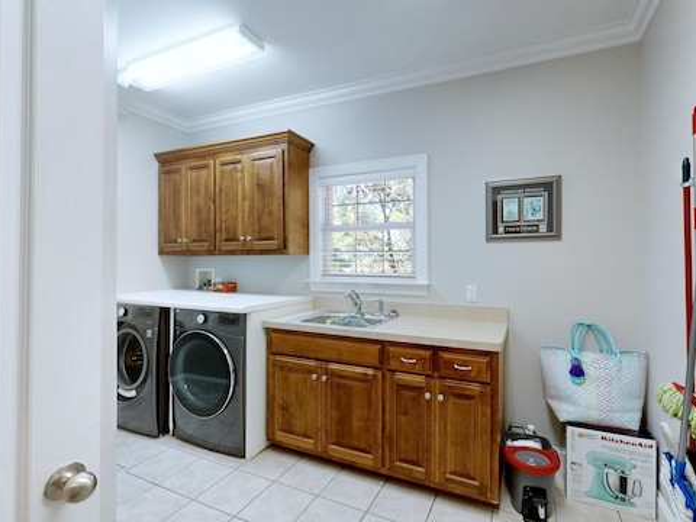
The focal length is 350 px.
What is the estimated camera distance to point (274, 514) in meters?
1.89

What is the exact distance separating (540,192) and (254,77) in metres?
2.30

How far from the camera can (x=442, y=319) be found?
2486 mm

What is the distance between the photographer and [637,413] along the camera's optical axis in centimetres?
184

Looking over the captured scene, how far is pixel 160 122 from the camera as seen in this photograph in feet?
11.6

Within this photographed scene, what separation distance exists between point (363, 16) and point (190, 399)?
281 cm

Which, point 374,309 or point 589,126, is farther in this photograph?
point 374,309

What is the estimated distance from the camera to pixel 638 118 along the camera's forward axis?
1980 millimetres

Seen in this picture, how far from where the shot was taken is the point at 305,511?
74.5 inches

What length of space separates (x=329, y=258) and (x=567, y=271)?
1828 mm

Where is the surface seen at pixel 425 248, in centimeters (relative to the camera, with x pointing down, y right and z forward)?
(-9, 60, 258)

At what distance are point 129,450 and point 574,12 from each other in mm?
4020

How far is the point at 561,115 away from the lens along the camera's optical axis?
7.12 feet

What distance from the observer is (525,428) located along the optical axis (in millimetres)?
2123

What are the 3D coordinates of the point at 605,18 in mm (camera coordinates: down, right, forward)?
(-1424, 1518, 1918)

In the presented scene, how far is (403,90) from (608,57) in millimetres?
1346

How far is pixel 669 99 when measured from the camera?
5.23 feet

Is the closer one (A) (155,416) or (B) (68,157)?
(B) (68,157)

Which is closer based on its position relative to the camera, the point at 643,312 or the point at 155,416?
the point at 643,312

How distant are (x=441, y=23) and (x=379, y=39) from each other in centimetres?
41

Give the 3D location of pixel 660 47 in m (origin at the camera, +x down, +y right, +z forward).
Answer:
(-1.13, 1.65, 1.70)

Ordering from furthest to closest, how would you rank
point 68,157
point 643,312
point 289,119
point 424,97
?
point 289,119 > point 424,97 > point 643,312 > point 68,157

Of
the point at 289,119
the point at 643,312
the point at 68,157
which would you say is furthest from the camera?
the point at 289,119
